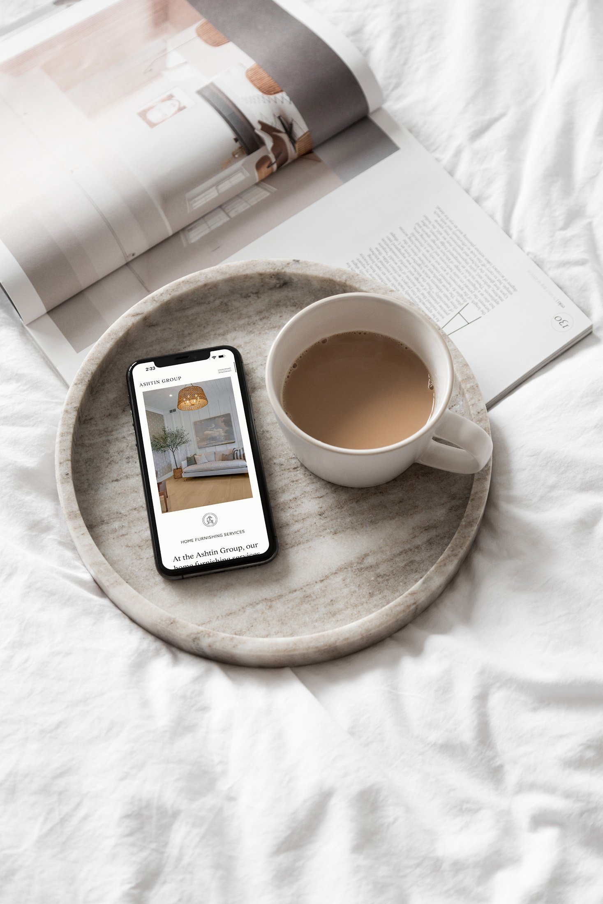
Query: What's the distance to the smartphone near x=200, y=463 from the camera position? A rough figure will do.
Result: 21 in.
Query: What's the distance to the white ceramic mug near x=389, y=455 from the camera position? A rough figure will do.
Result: 19 in.
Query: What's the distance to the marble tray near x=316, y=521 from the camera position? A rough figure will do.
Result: 21 in.
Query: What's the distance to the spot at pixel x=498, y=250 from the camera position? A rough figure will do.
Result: 25 in.
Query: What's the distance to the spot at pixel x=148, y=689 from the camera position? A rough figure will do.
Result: 19 in.
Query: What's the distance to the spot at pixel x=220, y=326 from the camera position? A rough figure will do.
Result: 23 in.
